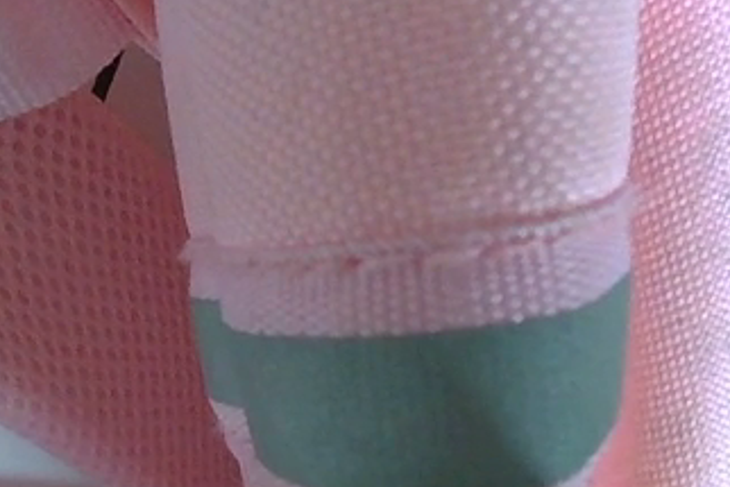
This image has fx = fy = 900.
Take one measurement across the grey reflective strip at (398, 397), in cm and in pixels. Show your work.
Real size ≈ 2.5 cm
Edges: (240, 405), (616, 387)
Size in the image = sqrt((616 - 240)^2 + (405 - 387)^2) = 376 px
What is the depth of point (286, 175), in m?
0.053
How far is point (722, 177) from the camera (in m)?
0.076
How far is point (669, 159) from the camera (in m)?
0.075
